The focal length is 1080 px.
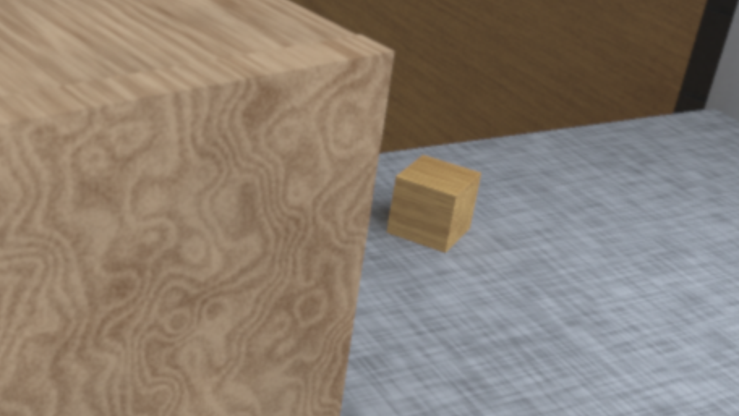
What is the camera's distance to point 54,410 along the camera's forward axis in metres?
0.317

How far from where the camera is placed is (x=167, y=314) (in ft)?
1.084

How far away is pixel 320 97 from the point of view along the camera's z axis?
13.09 inches

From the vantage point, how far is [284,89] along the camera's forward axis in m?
0.322

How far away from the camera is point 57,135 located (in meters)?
0.277

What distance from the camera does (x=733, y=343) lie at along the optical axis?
0.783 meters

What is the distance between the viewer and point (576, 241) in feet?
2.914
